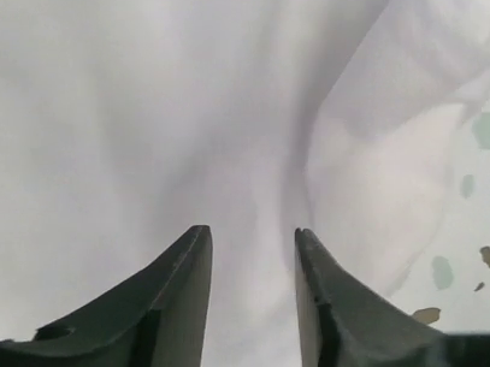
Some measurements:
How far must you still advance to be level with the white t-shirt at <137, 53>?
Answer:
60 mm
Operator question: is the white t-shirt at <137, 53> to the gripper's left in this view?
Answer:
yep
